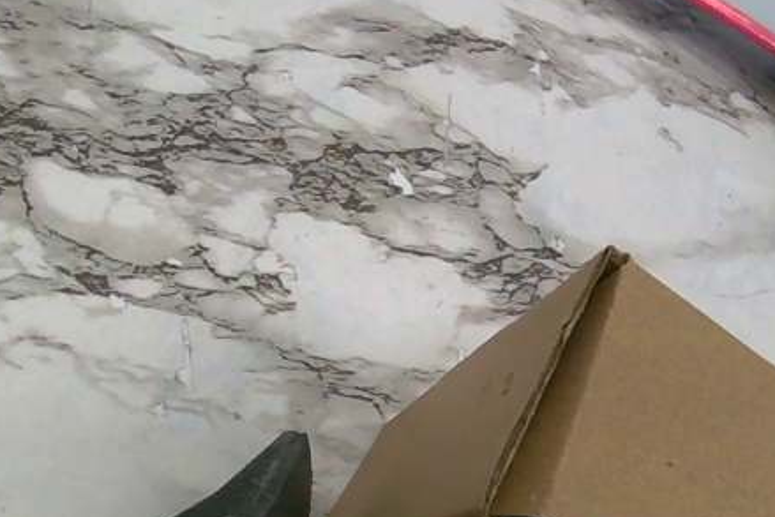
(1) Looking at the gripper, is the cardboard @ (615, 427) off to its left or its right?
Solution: Right.
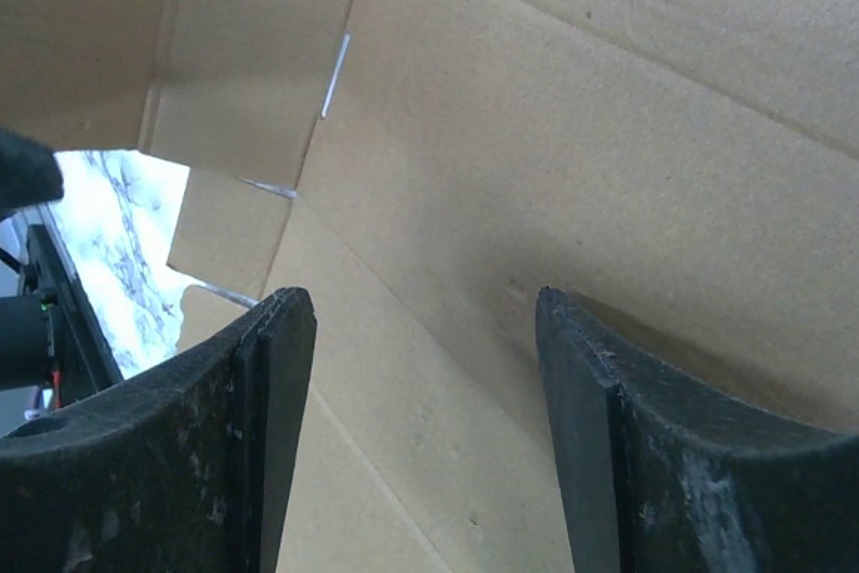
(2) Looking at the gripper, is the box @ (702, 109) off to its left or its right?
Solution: Right.
